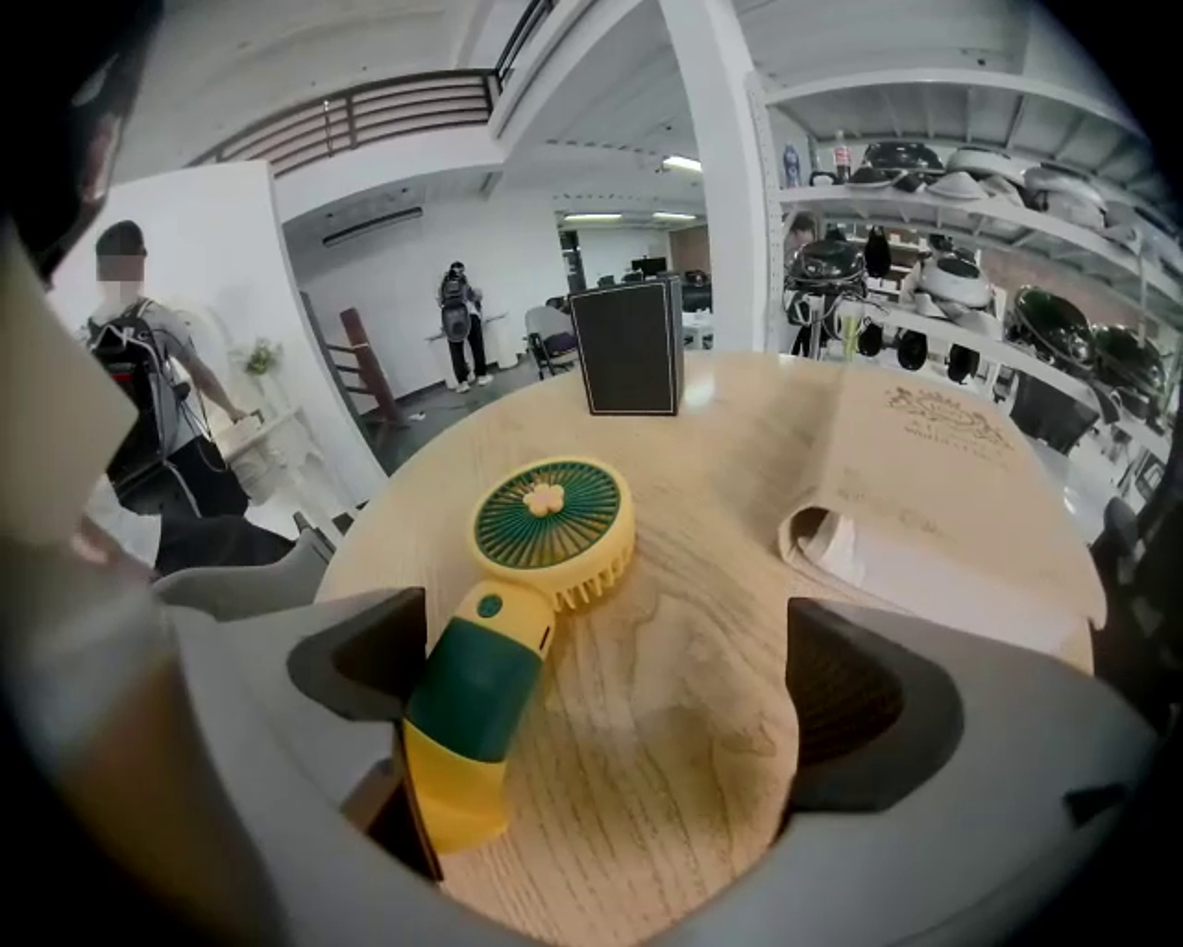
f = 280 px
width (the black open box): 0.090 metres.
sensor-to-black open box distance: 0.229 metres.
